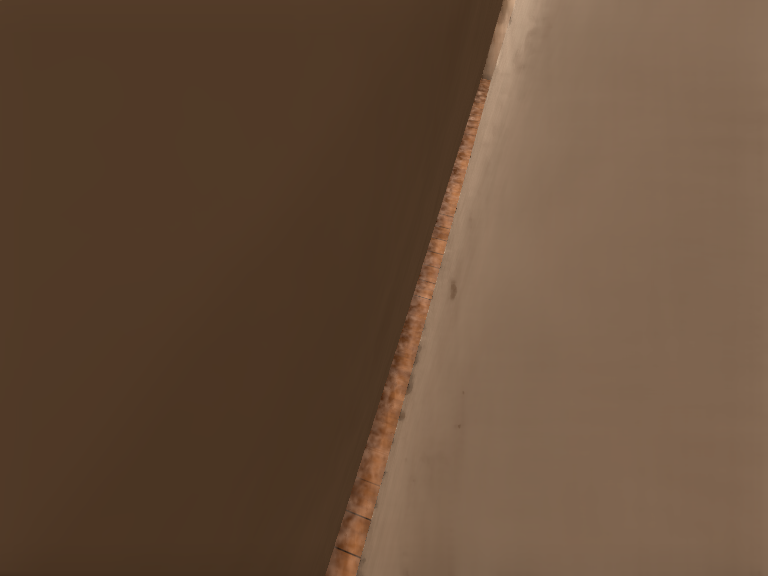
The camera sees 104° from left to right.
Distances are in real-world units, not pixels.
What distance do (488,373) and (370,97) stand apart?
0.533 ft

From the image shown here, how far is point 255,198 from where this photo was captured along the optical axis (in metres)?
0.078

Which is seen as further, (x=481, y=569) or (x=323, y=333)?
(x=323, y=333)

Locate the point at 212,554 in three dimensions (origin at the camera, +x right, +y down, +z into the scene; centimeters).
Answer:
(-6.5, 10.2, 11.5)

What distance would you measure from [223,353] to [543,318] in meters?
0.120

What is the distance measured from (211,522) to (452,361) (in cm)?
26.0

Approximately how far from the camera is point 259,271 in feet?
0.296

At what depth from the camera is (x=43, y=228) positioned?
0.126 feet

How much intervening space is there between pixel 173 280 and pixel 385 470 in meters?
1.256

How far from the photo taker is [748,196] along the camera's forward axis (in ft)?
0.179

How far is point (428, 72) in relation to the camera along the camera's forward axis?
258 millimetres

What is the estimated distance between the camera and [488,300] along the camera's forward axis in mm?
240

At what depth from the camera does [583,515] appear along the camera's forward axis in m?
0.072

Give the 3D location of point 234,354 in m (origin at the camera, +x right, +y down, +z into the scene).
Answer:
(-0.045, 0.020, 0.090)

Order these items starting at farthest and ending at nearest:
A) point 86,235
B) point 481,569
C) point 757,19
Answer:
1. point 481,569
2. point 757,19
3. point 86,235

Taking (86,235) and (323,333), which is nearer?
(86,235)

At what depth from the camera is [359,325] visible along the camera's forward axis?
0.283 meters

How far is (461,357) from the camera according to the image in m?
0.283

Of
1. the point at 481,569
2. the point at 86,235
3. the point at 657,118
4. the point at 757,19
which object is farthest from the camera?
the point at 481,569

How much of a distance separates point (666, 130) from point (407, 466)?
49.3 centimetres

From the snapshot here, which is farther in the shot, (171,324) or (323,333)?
(323,333)

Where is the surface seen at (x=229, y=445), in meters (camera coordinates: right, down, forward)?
(-0.053, 0.054, 0.103)

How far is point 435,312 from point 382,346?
0.325 meters
